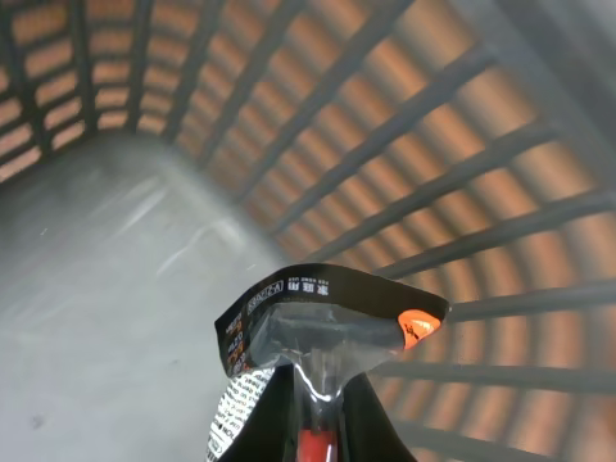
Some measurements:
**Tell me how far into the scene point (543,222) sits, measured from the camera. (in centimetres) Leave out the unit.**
17.2

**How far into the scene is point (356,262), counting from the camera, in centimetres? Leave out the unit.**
26.5

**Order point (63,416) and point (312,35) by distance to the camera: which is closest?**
point (312,35)

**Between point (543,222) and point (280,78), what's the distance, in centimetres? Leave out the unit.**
14.0

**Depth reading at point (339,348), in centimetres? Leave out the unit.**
8.3

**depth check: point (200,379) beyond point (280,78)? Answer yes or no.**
Yes.

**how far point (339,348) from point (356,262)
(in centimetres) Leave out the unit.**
18.4

